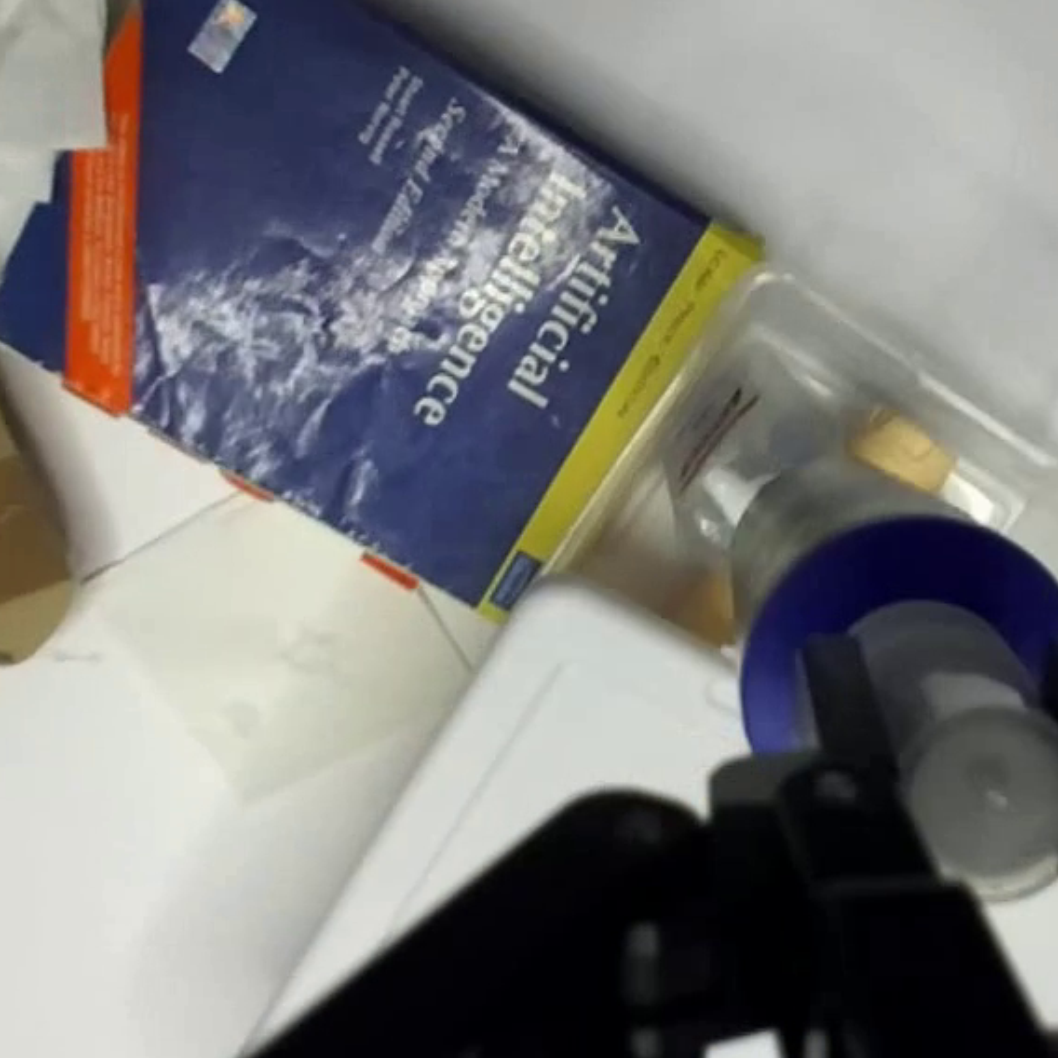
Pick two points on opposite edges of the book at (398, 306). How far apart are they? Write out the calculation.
Real size ≈ 22.1 cm
Edges: (109, 124), (624, 448)
Size in pixels = sqrt((624 - 109)^2 + (448 - 124)^2) = 608 px
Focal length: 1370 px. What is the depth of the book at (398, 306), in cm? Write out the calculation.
Distance from the camera = focal length * real size / size in pixels = 1370 * 22.1 / 608 = 49.8 cm
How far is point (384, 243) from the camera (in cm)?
51.2
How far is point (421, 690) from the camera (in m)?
0.611
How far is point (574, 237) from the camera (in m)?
0.513
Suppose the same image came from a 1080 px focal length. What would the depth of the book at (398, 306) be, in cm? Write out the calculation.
Distance from the camera = focal length * real size / size in pixels = 1080 * 22.1 / 608 = 39.3 cm
